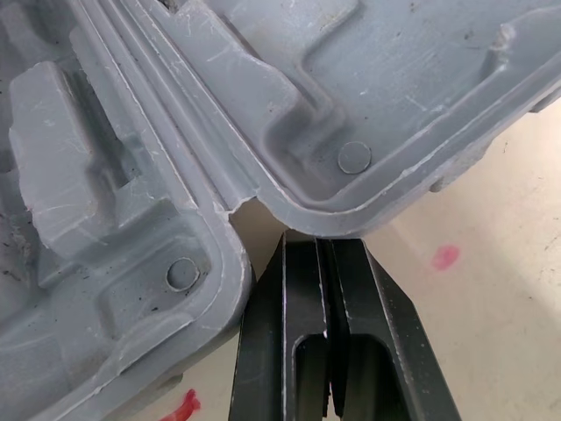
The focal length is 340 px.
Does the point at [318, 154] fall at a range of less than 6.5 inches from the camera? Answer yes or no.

Yes.

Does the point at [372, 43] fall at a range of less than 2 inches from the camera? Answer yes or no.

No.

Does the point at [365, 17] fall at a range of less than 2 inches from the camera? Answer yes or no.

No.

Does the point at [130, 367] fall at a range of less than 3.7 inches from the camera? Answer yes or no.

Yes.

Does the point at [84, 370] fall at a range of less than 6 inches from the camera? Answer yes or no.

Yes.

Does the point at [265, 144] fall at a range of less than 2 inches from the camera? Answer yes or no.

No.

